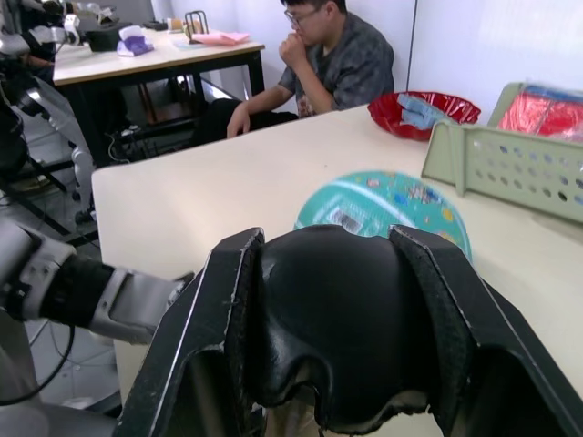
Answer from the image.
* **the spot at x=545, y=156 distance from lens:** 19 inches
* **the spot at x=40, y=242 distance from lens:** 12 inches
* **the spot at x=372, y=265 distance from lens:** 3 inches
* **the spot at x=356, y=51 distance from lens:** 46 inches
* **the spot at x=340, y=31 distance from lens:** 49 inches
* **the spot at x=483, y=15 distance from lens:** 32 inches
